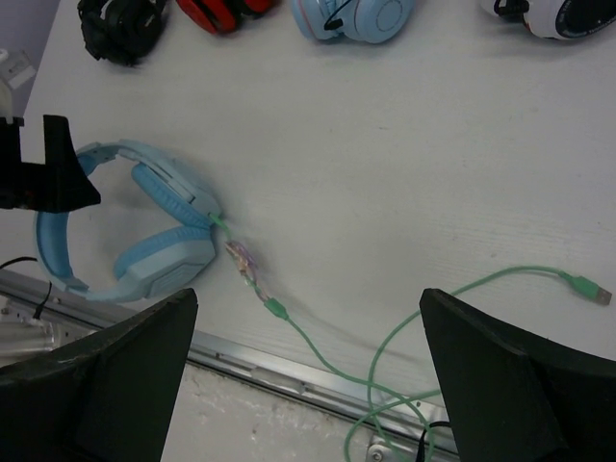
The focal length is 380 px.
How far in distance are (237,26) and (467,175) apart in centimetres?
39.2

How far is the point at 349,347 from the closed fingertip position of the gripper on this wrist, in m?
0.263

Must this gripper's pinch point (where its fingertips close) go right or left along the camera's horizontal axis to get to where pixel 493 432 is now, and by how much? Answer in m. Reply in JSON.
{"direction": "right", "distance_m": 0.046}

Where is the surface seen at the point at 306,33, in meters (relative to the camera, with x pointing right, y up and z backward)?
(-0.007, 0.237, -0.444)

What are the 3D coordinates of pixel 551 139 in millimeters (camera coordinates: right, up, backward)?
(227, 90, -355)

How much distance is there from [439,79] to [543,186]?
158 millimetres

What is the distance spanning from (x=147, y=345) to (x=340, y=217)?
331 mm

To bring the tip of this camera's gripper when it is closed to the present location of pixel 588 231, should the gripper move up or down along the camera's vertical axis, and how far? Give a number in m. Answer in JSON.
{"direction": "up", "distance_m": 0.025}

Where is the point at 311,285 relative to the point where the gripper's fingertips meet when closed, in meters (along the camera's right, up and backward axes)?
(0.000, -0.034, -0.272)

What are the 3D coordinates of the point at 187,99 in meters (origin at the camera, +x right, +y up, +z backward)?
(-0.184, 0.196, -0.550)

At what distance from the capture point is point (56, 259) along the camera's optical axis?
0.453 meters

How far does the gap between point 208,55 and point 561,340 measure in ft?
1.837

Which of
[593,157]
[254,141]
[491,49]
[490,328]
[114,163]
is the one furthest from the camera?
[114,163]

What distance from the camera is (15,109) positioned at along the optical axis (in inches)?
28.47

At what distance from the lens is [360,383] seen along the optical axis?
37.9 centimetres

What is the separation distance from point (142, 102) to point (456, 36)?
18.03 inches

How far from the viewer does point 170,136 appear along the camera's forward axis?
0.549m

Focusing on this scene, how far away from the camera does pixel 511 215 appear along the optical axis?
1.169ft

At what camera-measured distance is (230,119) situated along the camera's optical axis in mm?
512

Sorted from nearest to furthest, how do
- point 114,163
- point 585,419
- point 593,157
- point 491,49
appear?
point 585,419 < point 593,157 < point 491,49 < point 114,163

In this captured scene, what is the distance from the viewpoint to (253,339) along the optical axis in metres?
0.435

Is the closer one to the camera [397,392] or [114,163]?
[397,392]

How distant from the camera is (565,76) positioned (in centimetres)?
36.2

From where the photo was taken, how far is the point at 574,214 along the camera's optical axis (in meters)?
0.337

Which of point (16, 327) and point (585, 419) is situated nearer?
point (585, 419)

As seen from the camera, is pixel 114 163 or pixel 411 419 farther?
pixel 114 163

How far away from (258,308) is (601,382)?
0.403 metres
